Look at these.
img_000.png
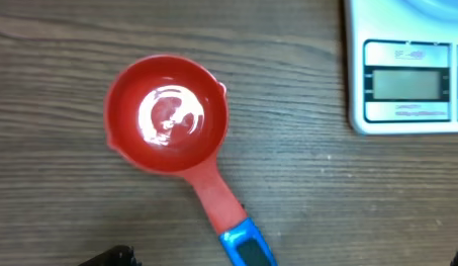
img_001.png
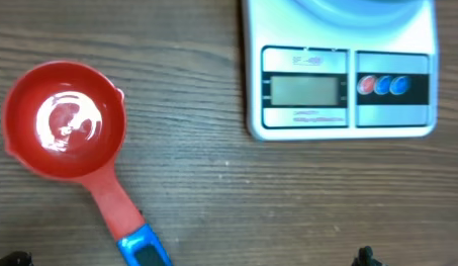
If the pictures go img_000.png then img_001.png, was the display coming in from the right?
yes

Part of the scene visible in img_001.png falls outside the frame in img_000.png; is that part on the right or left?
right

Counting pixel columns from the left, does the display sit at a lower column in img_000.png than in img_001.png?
no

